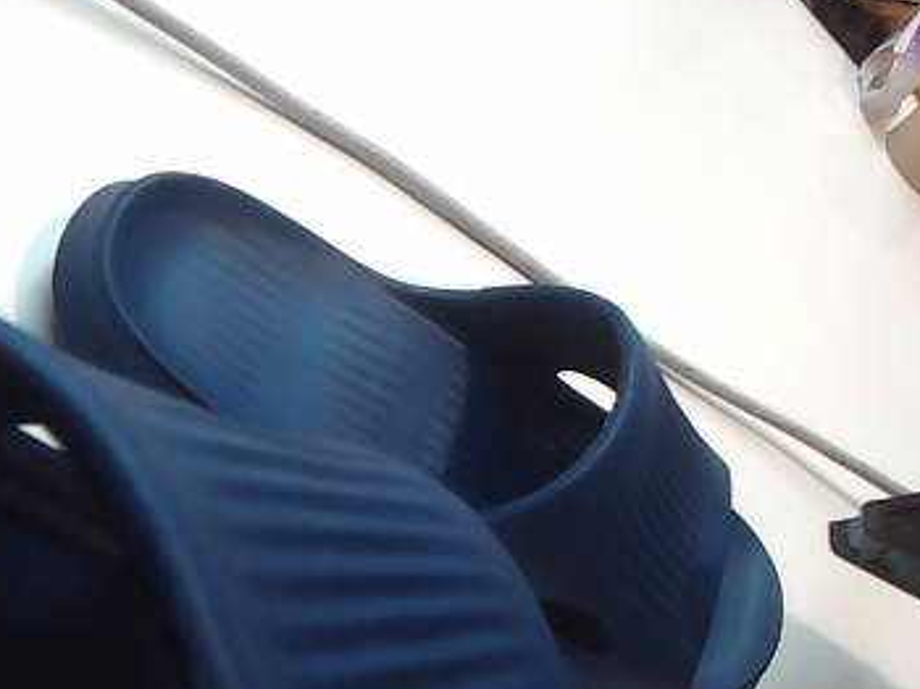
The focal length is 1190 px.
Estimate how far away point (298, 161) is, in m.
0.443
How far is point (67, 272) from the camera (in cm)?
33.5
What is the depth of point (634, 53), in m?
0.634
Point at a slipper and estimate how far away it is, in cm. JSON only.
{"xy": [190, 287], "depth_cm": 35.2}
